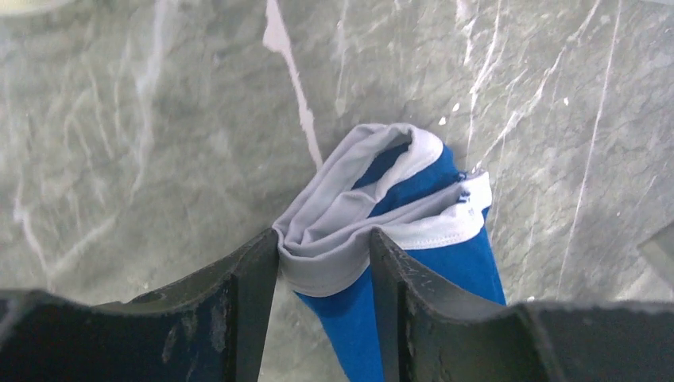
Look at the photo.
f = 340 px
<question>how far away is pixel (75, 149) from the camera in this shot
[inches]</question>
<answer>About 4.7 inches.</answer>
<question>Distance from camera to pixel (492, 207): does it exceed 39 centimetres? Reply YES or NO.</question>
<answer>NO.</answer>
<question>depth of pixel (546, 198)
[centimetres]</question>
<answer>Depth: 21.7 centimetres.</answer>
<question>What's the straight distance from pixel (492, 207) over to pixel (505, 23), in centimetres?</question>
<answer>10.0 centimetres or so.</answer>
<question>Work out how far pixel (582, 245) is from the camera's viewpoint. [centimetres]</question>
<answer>24.2 centimetres.</answer>
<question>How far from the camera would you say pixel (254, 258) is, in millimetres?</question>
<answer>The camera is 108 millimetres from pixel (254, 258).</answer>
